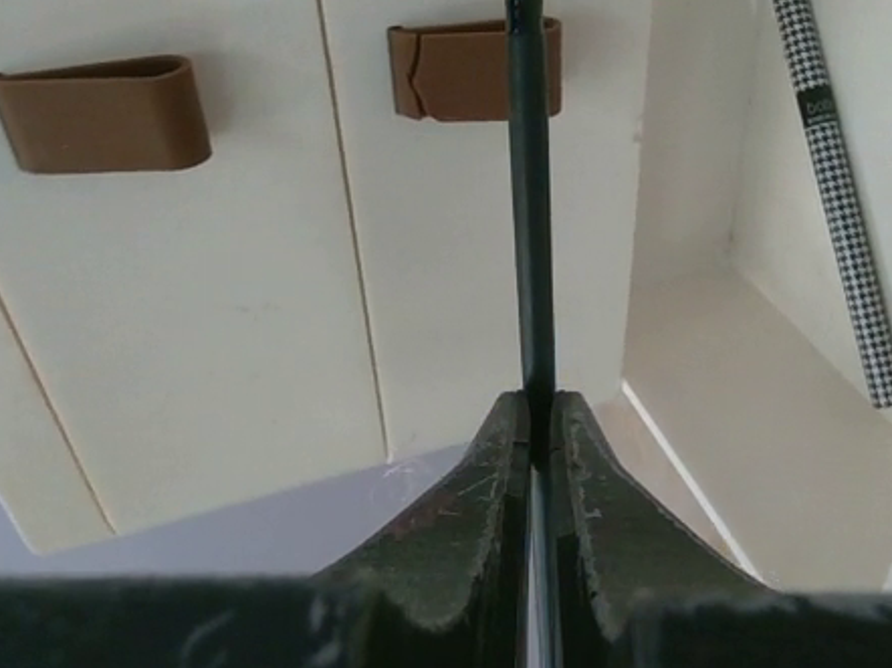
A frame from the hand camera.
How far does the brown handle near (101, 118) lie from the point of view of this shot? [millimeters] 165
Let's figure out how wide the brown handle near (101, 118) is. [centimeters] 2
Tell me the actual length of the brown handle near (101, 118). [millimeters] 36
